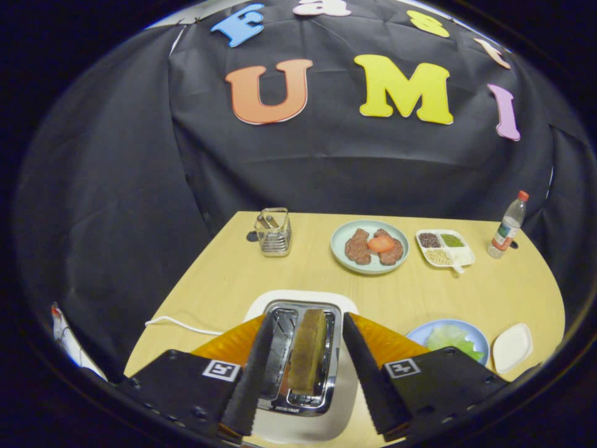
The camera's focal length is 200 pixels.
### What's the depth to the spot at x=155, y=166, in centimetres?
60.8 cm

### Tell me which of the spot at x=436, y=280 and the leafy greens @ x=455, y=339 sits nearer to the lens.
the leafy greens @ x=455, y=339

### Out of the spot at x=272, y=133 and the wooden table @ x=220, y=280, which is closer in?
the wooden table @ x=220, y=280

